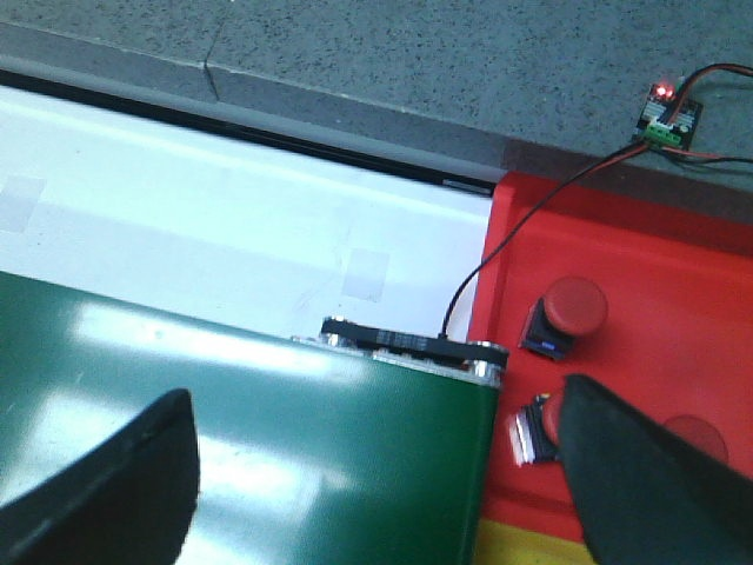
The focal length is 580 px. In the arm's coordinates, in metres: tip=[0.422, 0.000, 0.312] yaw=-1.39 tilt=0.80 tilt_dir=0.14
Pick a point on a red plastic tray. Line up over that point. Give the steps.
Red plastic tray: at (671, 350)
Spot straight below the gripper: (371, 502)
Offset right in the image ≈ 0.218 m
Offset up in the image ≈ 0.102 m
Image right, in the arm's axes = (cos(yaw), sin(yaw)) = (cos(-1.39), sin(-1.39)) = (0.180, -0.984)
Image up, in the arm's axes = (-sin(yaw), cos(yaw)) = (0.984, 0.180)
Move = offset right × image right + offset up × image up = 0.218 × (0.180, -0.984) + 0.102 × (0.984, 0.180) = (0.140, -0.196) m
Target = tip + move = (0.422, 0.000) + (0.140, -0.196) = (0.562, -0.196) m
Length of the move = √(0.140² + (-0.196)²) = 0.241 m
Lined up before the move (within 0.02 m)? 0.241 ≥ 0.02, so no
